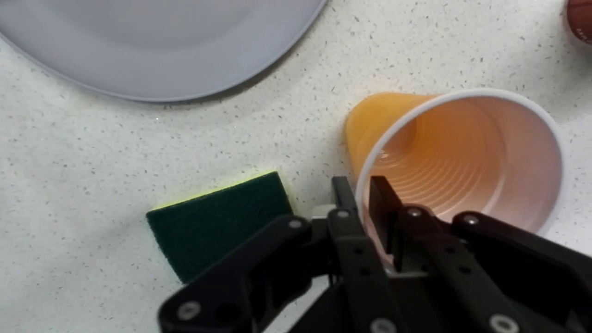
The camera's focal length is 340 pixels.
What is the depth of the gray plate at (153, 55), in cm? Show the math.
Actual size ≈ 17.7 cm
Edges: (21, 51), (287, 51)
Size in the image = 287 - 21 = 266 px
Distance = focal length · actual size / size in the image = 340 · 17.7 / 266 = 22.6 cm
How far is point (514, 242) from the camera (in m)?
0.106
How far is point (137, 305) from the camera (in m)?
0.302
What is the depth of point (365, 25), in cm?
23.1
